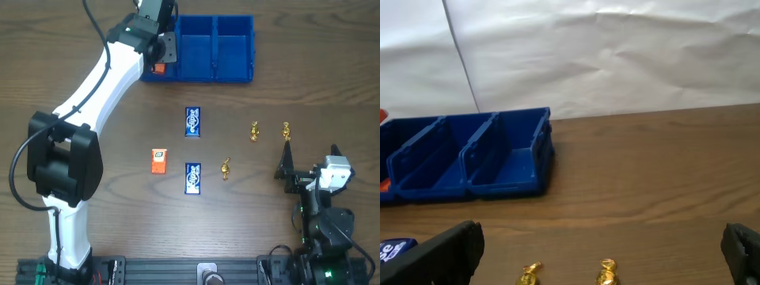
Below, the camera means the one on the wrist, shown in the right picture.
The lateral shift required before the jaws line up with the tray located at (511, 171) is 16.4 centimetres to the left.
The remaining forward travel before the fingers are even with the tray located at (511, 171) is 28.9 centimetres.
